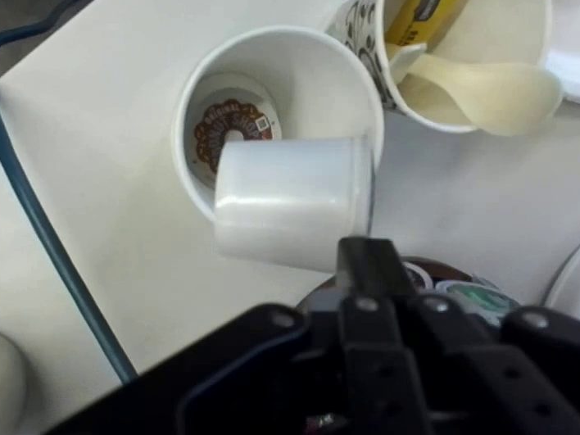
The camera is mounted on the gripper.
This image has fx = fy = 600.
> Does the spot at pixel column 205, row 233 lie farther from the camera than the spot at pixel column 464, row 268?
No
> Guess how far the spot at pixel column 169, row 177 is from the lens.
It's 351 millimetres away.
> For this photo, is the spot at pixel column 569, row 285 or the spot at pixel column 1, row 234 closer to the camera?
The spot at pixel column 1, row 234 sits closer.
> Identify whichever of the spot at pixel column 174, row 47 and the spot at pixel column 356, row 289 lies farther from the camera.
The spot at pixel column 174, row 47 is more distant.
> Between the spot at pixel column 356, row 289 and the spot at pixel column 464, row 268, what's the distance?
~308 millimetres
